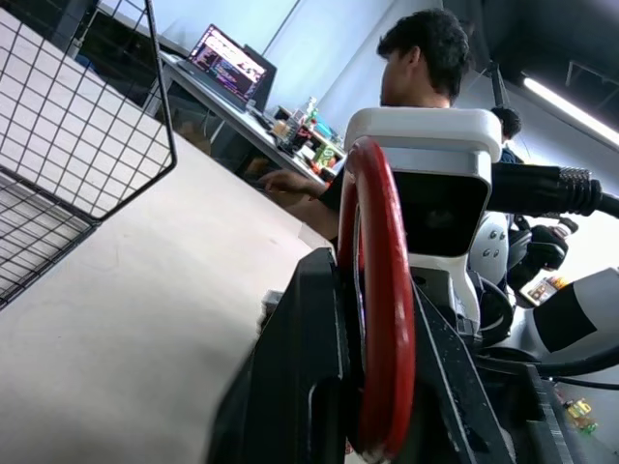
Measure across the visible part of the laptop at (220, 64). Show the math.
True span ~ 30.8 cm
Opposite edges: (196, 45), (255, 92)
Apparent span = sqrt((255 - 196)**2 + (92 - 45)**2) = 75 px
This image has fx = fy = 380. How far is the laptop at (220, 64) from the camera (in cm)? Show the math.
Distance from the camera = focal length * true span / apparent span = 380 * 30.8 / 75 = 156.1 cm
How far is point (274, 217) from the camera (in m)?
0.543
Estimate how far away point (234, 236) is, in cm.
39.9
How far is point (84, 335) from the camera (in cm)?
18.7
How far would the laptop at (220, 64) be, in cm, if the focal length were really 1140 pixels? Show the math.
Distance from the camera = focal length * true span / apparent span = 1140 * 30.8 / 75 = 468.2 cm
